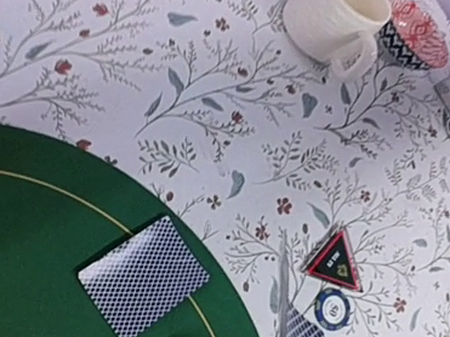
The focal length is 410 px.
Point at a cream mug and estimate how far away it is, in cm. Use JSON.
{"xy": [334, 20], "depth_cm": 39.3}
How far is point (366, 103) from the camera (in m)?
0.476
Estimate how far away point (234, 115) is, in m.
0.376
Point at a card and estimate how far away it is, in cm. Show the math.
Pixel: (151, 274)
Opposite edges: (121, 245), (167, 312)
Apparent size = sqrt((167 - 121)^2 + (312 - 245)^2) = 81 px
True size ≈ 6.0 cm
Depth = focal length * true size / apparent size = 410 * 6.0 / 81 = 30.4 cm
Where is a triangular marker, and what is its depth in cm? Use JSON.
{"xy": [334, 266], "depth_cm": 38.1}
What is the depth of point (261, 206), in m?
0.366
